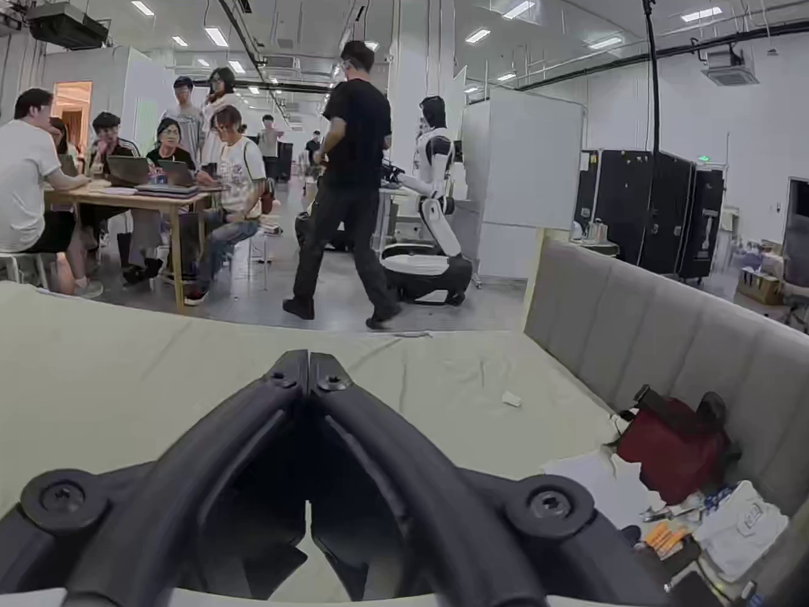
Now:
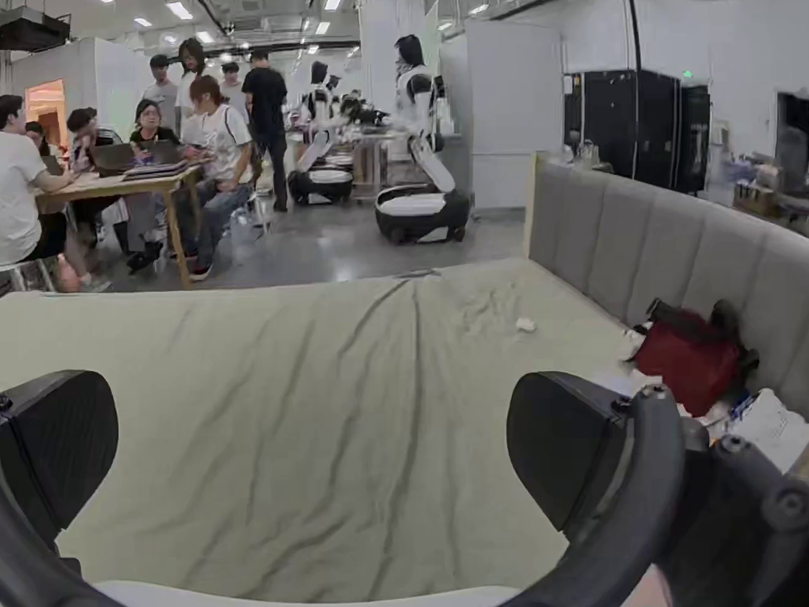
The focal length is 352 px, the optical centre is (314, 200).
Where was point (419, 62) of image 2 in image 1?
[441, 124]
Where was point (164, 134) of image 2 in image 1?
[181, 156]
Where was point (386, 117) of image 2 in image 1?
[401, 174]
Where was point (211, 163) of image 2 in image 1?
[223, 192]
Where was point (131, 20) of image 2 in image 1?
[169, 37]
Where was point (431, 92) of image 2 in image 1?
[449, 155]
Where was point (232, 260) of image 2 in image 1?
[229, 292]
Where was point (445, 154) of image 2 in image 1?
[455, 218]
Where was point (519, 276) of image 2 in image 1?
[512, 349]
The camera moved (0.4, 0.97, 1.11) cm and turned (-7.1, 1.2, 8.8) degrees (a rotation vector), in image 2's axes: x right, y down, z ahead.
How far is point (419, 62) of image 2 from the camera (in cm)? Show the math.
Same point in image 1: (441, 124)
Lens distortion: too large to triangulate
Estimated depth ~ 238.1 cm
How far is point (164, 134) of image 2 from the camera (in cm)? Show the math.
Same point in image 1: (181, 156)
Lens distortion: too large to triangulate
Estimated depth ~ 247.2 cm
